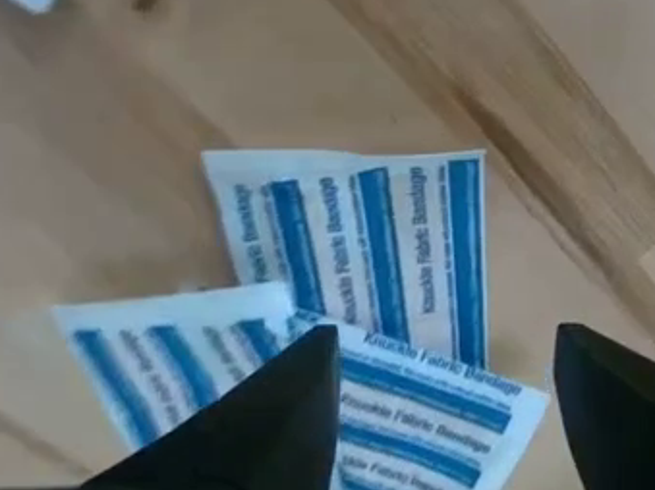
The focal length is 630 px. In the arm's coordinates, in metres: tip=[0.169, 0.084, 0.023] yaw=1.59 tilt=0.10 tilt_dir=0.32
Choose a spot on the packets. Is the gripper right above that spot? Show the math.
Packets: at (366, 274)
Where the gripper would land: (446, 270)
Error right in the image ≈ -0.018 m
Error up in the image ≈ 0.000 m
Image right, in the arm's axes = (cos(yaw), sin(yaw)) = (cos(1.59), sin(1.59)) = (-0.019, 1.000)
Image up, in the arm's axes = (-sin(yaw), cos(yaw)) = (-1.000, -0.019)
Move = error right * image right + error up * image up = -0.018 * (-0.019, 1.000) + 0.000 * (-1.000, -0.019) = (0.000, -0.018) m
Goal = tip + move = (0.169, 0.084) + (0.000, -0.018) = (0.169, 0.066) m
Length of the move = sqrt(0.000^2 + (-0.018)^2) = 0.018 m
Lined up (within 0.02 m)? 0.018 < 0.02, so yes
